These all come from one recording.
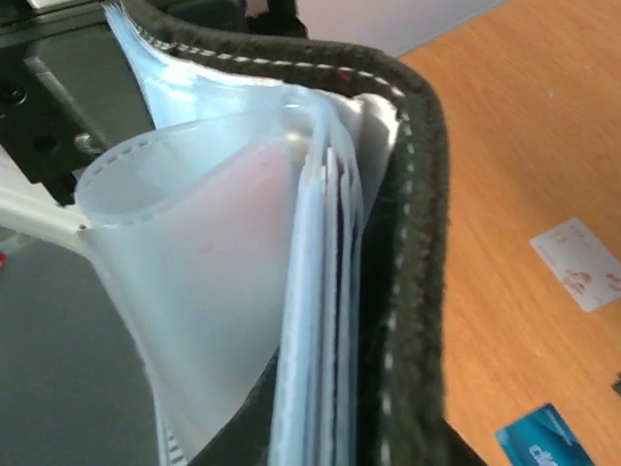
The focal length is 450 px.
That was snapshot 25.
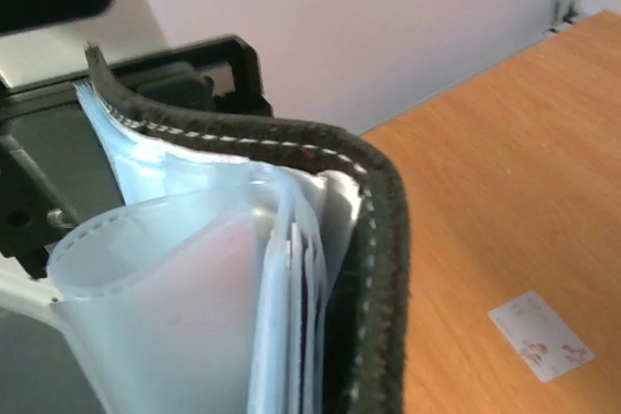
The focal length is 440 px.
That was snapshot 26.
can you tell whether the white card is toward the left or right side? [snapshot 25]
Right
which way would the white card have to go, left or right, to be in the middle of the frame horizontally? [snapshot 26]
Left
